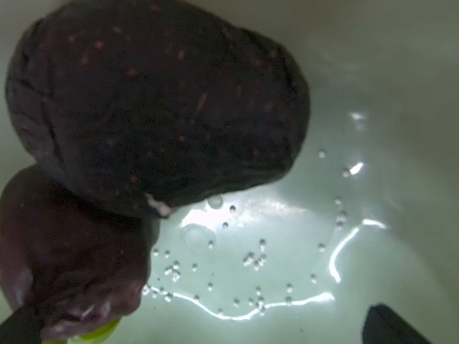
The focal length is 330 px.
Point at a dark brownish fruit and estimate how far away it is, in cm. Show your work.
Location: (160, 103)
Opposite edges: (15, 50), (289, 168)
Span in the image = √((289 − 15)² + (168 − 50)²) = 298 px
Actual span ≈ 7.1 cm
Distance = focal length × actual span / span in the image = 330 × 7.1 / 298 = 7.9 cm
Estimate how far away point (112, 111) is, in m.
0.075
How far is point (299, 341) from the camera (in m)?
0.136
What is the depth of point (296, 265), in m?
0.131
